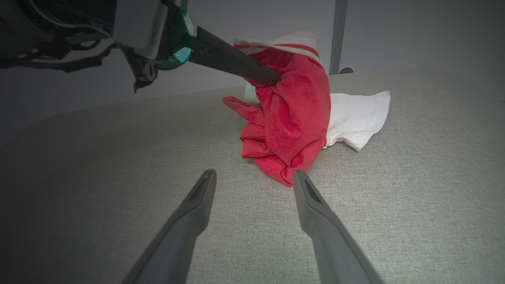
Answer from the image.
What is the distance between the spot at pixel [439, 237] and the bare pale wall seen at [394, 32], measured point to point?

22.5 inches

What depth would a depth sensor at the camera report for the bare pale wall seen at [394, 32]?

20.5 inches

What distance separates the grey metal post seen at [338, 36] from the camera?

20.9 inches

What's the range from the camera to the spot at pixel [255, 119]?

9.4 inches

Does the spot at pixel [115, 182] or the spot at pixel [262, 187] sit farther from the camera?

the spot at pixel [115, 182]

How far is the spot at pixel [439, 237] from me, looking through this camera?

6.4 inches

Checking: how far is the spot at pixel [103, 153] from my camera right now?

12.4 inches

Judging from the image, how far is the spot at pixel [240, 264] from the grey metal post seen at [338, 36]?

23.2 inches

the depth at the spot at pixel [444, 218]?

6.8 inches

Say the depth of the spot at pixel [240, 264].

7.0 inches

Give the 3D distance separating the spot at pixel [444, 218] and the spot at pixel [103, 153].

17.5 inches

